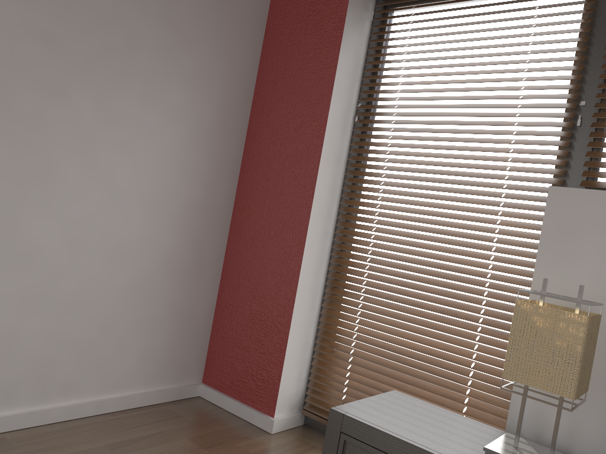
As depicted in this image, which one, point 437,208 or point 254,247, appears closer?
point 437,208

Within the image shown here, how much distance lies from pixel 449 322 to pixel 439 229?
0.38 meters

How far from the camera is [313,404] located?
96.0 inches

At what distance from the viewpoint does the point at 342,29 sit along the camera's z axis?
236 cm

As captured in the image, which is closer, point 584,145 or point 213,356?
point 584,145

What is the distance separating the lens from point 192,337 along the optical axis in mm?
2580

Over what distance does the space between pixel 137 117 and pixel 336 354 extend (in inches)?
53.4

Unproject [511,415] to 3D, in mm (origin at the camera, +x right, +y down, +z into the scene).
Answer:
(657, 594, 1653)

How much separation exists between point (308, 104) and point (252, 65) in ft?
1.38

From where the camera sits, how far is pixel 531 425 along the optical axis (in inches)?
63.6

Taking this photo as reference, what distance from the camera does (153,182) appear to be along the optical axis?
7.50ft

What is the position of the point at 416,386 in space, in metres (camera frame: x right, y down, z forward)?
(0.46, 0.65, 2.14)

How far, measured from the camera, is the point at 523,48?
2095mm

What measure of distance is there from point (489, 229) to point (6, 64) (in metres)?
1.84

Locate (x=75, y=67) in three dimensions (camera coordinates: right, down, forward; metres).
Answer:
(-0.85, -0.60, 1.96)

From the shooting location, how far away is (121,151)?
215 cm

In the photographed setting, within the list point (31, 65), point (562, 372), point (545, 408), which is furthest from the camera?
point (31, 65)

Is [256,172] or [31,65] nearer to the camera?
[31,65]

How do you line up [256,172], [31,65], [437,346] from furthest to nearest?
1. [256,172]
2. [437,346]
3. [31,65]

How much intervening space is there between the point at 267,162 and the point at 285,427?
1247 mm

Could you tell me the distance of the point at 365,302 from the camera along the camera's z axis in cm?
233

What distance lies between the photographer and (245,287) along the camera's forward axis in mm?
2558

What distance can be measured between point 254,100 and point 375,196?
0.81 m
